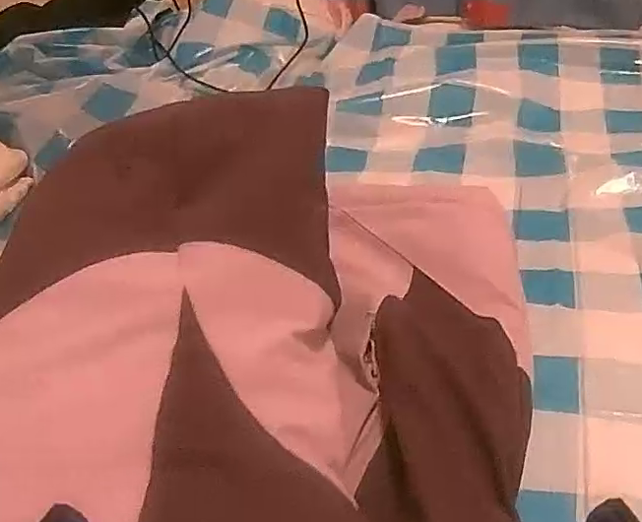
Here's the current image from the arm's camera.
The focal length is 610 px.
1. Say whether the surface at (381, 327) sits closer to the lens than the garment at (235, 468) does.
(A) Yes (B) No
(B) No
2. Report the depth value at the surface at (609, 105).
(A) 69.5 cm (B) 34.4 cm
(A) 69.5 cm
3. Between the surface at (422, 494) and the garment at (235, 468), what's the distance?
(A) 9.2 cm (B) 5.6 cm (C) 3.5 cm
(B) 5.6 cm
4. Compute the depth of the surface at (322, 427) in camera coordinates.
(A) 39.7 cm (B) 19.7 cm (C) 28.0 cm (D) 13.8 cm
(B) 19.7 cm
